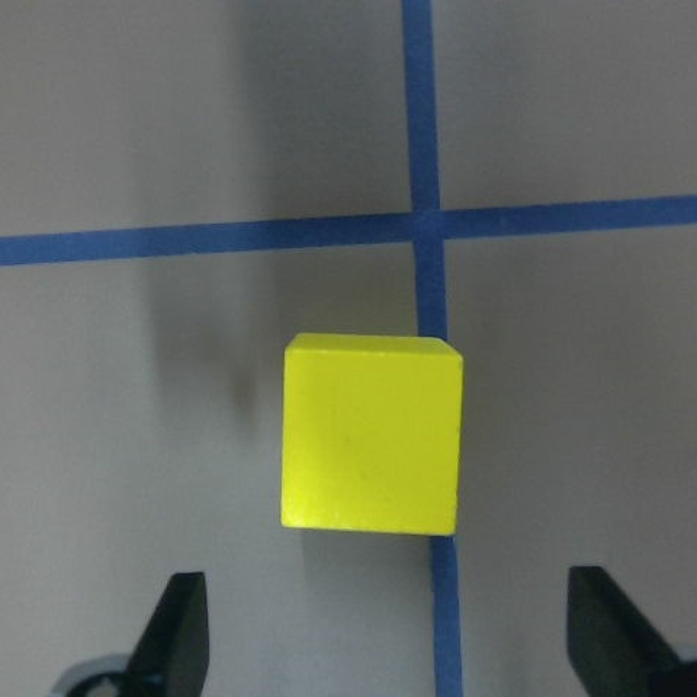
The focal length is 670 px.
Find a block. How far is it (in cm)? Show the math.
Position in the image: (372, 402)
Endpoints: (284, 431), (459, 436)
Size in the image = √((459 - 284)² + (436 - 431)²) = 175 px
True size ≈ 4.9 cm
Distance = focal length · true size / size in the image = 670 · 4.9 / 175 = 18.8 cm
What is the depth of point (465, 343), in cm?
23.2
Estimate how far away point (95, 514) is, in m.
0.241
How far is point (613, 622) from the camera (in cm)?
12.3
